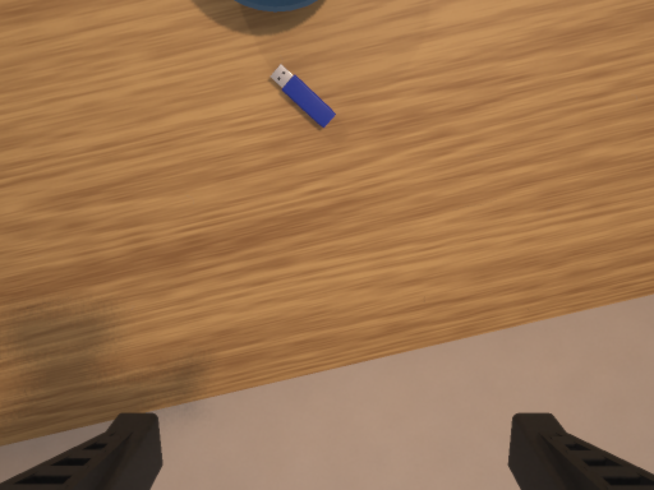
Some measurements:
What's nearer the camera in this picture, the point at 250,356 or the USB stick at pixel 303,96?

The USB stick at pixel 303,96.

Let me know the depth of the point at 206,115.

35.4 cm.

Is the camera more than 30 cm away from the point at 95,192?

Yes.

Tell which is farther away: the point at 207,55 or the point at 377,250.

The point at 377,250.

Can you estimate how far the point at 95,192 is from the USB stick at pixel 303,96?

17.7 cm.

